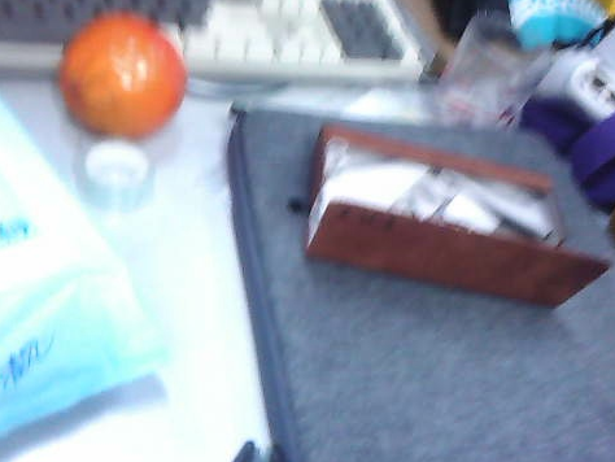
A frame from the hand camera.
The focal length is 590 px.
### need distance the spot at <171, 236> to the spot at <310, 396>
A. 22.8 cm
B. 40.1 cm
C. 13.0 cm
C

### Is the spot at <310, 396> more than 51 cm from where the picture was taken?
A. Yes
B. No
B

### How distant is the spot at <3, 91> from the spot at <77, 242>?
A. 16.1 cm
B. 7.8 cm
A

